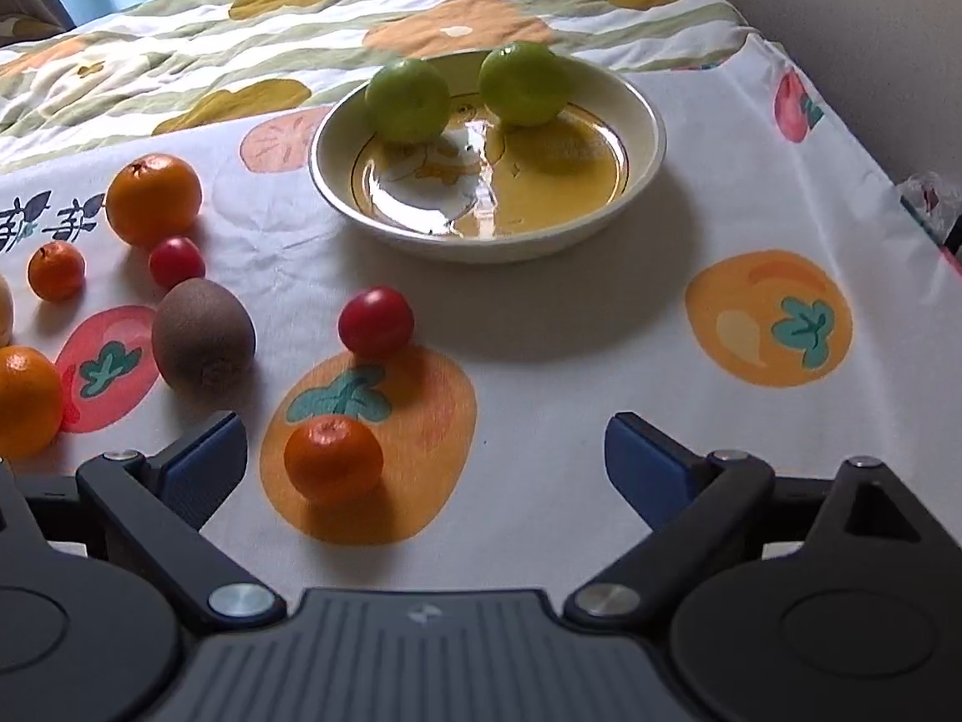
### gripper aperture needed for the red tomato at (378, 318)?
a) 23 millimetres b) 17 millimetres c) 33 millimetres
c

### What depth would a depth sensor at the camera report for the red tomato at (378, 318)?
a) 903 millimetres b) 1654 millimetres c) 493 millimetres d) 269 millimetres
d

